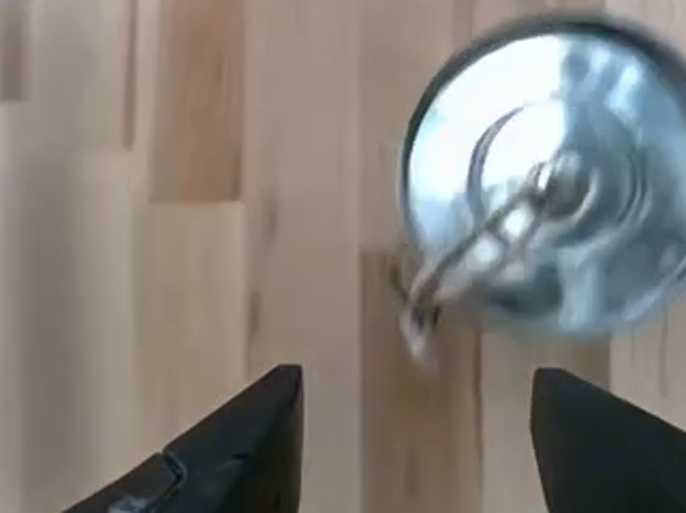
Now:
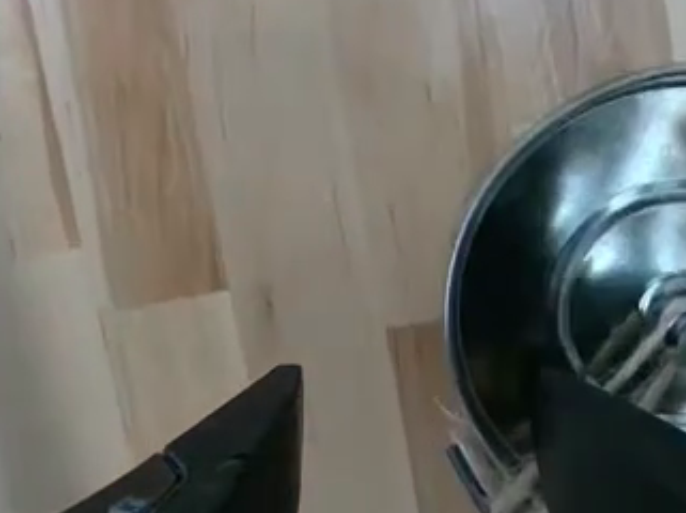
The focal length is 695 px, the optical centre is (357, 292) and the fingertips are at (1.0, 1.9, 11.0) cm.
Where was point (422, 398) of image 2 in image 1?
[380, 318]
